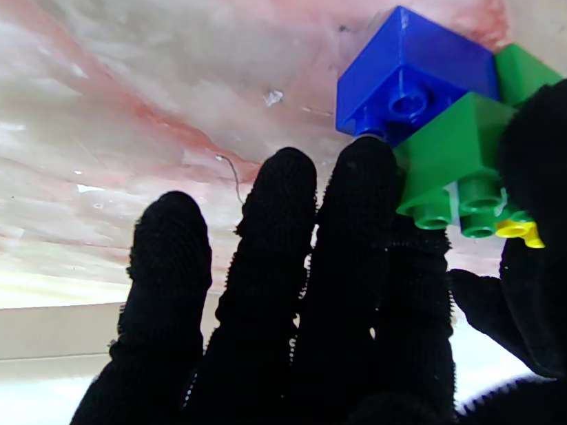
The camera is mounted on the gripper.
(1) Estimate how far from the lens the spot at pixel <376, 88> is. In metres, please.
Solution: around 0.094 m
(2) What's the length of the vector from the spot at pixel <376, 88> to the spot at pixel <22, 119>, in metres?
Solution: around 0.143 m
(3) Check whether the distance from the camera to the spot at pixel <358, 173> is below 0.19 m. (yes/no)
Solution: yes
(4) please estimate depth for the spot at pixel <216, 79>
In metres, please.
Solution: around 0.124 m
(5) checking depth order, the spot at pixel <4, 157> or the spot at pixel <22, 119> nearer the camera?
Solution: the spot at pixel <22, 119>
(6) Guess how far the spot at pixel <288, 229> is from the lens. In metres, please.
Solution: around 0.098 m
